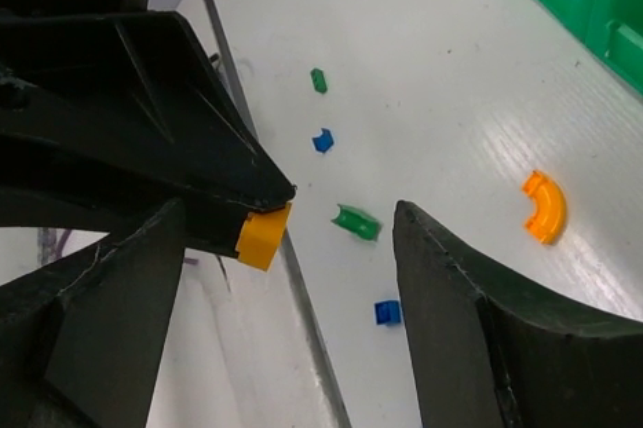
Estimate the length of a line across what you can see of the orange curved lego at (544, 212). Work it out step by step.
Actual size ≈ 4.2 cm
Opposite edges: (542, 172), (547, 243)
Size in the image = sqrt((547 - 542)^2 + (243 - 172)^2) = 71 px
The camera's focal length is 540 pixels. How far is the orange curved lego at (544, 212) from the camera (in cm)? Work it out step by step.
Distance = focal length * actual size / size in the image = 540 * 4.2 / 71 = 31.9 cm
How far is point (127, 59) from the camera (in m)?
0.170
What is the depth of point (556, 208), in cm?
31.2
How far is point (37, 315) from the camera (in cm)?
7.2
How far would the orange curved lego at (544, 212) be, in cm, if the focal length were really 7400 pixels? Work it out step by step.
Distance = focal length * actual size / size in the image = 7400 * 4.2 / 71 = 437.7 cm
